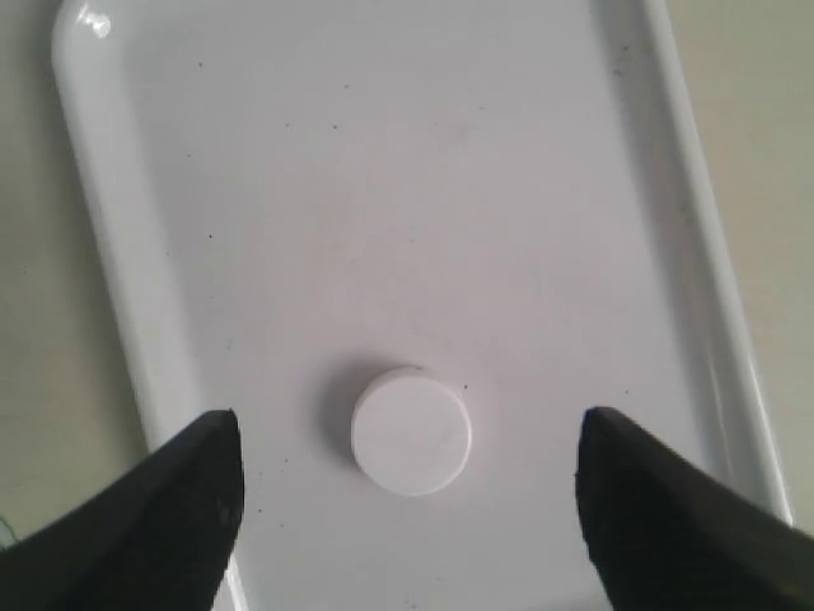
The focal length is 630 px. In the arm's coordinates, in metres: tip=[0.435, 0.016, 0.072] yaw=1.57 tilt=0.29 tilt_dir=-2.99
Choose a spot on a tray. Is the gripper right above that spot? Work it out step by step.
Tray: at (344, 194)
Where the gripper would land: (416, 363)
Gap right in the image ≈ -0.026 m
Gap up in the image ≈ 0.057 m
Image right, in the arm's axes = (cos(yaw), sin(yaw)) = (cos(1.57), sin(1.57)) = (0.001, 1.000)
Image up, in the arm's axes = (-sin(yaw), cos(yaw)) = (-1.000, 0.001)
Move = gap right × image right + gap up × image up = -0.026 × (0.001, 1.000) + 0.057 × (-1.000, 0.001) = (-0.057, -0.026) m
Goal = tip + move = (0.435, 0.016) + (-0.057, -0.026) = (0.378, -0.010) m
Length of the move = √((-0.057)² + (-0.026)²) = 0.063 m
Lined up (within 0.02 m)? 0.063 ≥ 0.02, so no
